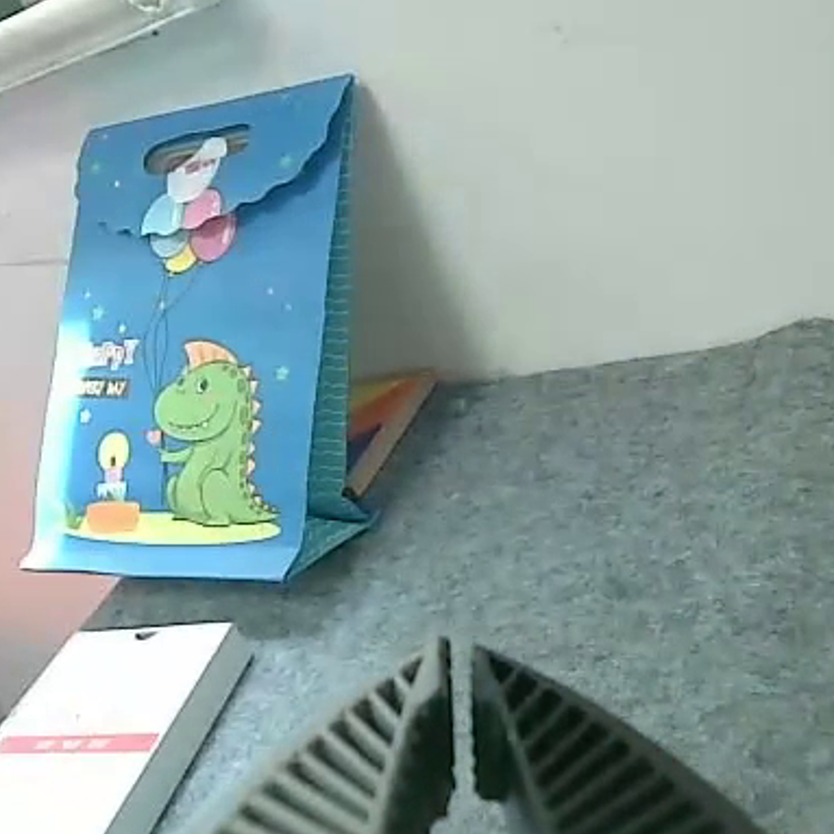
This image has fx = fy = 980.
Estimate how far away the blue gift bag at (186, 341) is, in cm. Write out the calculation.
Real size ≈ 26.0 cm
Endpoints: (176, 113), (197, 576)
Size in pixels = √((197 - 176)² + (576 - 113)²) = 463 px
Depth = focal length · real size / size in pixels = 980 · 26.0 / 463 = 55.0 cm
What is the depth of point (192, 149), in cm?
53.9
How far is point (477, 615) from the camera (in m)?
0.44
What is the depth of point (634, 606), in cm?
41.1
